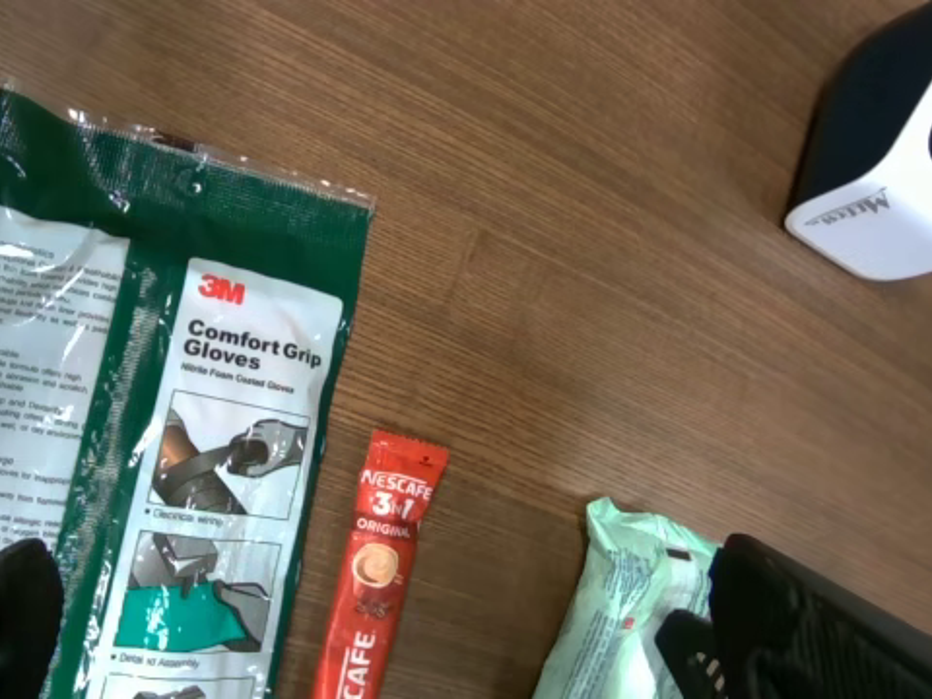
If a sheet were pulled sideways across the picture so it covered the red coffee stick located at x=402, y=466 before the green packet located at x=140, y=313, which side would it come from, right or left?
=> Right.
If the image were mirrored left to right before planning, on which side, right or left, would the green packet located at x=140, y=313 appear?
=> Right.
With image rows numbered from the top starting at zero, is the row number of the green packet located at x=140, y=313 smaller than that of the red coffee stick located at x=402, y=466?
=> Yes.
